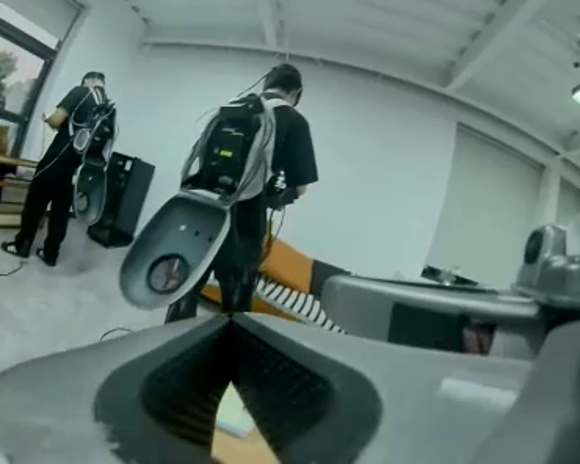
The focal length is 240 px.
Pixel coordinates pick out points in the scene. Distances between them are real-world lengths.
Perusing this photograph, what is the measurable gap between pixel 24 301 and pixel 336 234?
2.501 metres

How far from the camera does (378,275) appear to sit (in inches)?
92.64

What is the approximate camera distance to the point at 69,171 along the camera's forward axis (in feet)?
3.751

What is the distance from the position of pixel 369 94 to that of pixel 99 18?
3.148 metres

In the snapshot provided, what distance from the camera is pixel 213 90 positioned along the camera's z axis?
7.440 feet

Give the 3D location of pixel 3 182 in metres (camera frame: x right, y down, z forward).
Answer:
(-2.553, -0.352, 1.115)

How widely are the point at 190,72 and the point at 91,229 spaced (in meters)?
2.239

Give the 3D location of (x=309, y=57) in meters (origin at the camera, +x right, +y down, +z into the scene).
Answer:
(0.313, -1.872, 2.206)

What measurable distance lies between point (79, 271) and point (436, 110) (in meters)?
3.690

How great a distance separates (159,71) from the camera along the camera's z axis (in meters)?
2.249

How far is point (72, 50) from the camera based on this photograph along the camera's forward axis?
1326 millimetres

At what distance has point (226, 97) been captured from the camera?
227.4 centimetres

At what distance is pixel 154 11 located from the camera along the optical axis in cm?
176.2

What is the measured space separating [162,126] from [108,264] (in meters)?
1.708

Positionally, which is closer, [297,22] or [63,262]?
[63,262]

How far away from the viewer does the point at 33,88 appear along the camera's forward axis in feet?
4.143

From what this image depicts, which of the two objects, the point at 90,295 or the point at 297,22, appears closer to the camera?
the point at 90,295

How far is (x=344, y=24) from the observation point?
1747 millimetres

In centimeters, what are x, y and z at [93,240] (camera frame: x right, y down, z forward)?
(-211.8, 17.0, 201.8)

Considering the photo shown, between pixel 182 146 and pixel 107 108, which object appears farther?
pixel 182 146

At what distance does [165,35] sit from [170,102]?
1018mm
